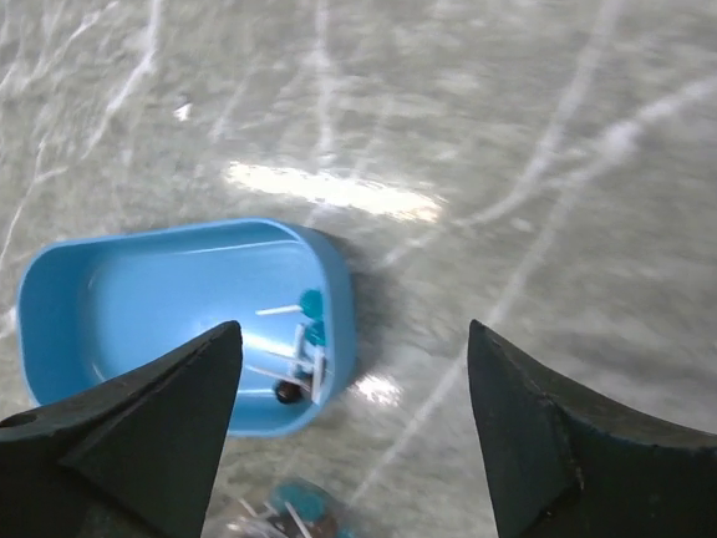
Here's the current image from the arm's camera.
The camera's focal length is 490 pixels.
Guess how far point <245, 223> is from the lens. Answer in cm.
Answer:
23.3 cm
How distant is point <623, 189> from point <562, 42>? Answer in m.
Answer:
0.073 m
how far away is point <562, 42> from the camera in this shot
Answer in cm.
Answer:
22.2 cm
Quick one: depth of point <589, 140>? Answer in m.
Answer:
0.219 m
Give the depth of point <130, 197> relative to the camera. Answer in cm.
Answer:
30.2 cm
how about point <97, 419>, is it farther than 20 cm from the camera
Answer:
no
